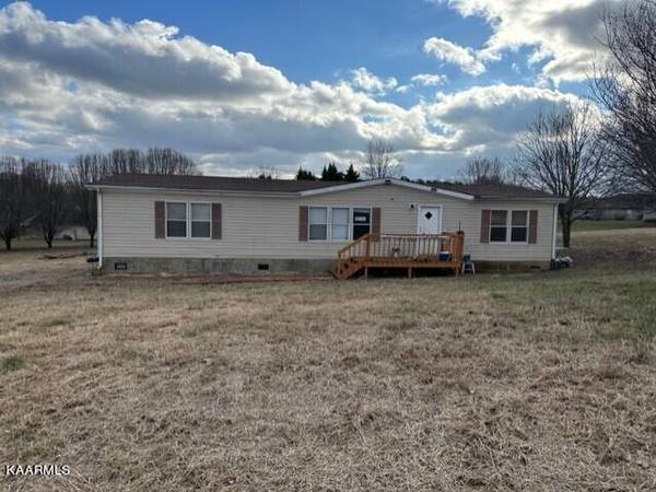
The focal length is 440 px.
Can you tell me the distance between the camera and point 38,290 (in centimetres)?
1025

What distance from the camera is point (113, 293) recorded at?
9375mm

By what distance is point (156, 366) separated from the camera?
4.18 metres

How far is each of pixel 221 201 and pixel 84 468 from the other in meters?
11.2

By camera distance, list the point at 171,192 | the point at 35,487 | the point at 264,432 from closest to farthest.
the point at 35,487
the point at 264,432
the point at 171,192

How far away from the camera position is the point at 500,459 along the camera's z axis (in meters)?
2.58

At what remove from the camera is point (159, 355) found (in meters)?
4.48

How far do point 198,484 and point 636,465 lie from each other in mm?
2471

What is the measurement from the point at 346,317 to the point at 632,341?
3.35 m

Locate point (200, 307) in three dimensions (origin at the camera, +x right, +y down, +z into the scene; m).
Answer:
(-2.13, 1.03, 7.31)

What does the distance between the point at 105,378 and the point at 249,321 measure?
2.29m

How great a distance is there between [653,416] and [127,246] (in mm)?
12953

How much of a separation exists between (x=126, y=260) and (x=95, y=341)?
28.3ft

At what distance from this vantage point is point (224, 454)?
2.68 m

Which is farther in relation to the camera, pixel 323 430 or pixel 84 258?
pixel 84 258

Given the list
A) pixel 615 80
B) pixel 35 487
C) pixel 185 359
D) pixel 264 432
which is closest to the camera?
pixel 35 487

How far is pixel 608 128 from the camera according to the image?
1043 cm

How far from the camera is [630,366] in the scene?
3.88 meters

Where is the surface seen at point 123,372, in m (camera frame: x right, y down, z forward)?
(-1.89, 1.17, 4.03)

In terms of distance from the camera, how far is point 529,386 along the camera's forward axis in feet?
11.7

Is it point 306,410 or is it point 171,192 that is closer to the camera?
point 306,410

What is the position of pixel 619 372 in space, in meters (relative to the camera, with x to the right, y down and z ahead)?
(2.50, 1.08, 3.74)

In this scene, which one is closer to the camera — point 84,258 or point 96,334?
point 96,334
